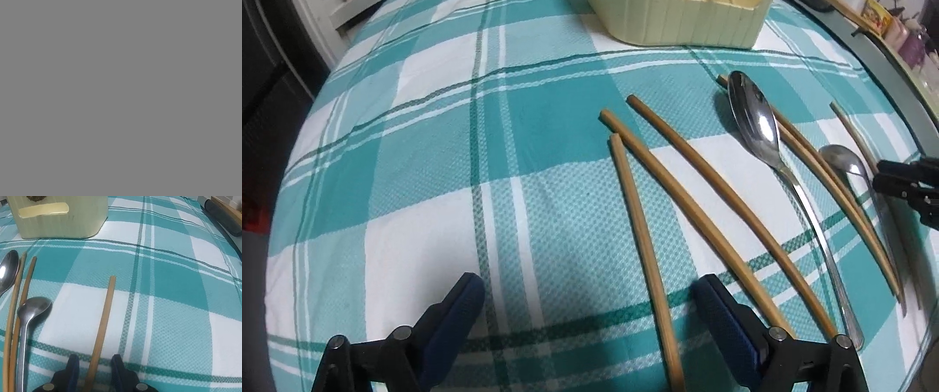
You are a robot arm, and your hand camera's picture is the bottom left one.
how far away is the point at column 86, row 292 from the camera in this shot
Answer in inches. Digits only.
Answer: 6.3
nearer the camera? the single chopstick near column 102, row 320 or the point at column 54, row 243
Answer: single chopstick near column 102, row 320
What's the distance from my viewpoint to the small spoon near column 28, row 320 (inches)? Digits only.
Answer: 4.5
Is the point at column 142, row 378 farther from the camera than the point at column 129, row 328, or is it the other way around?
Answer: point at column 129, row 328
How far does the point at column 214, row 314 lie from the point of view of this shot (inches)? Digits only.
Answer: 6.2
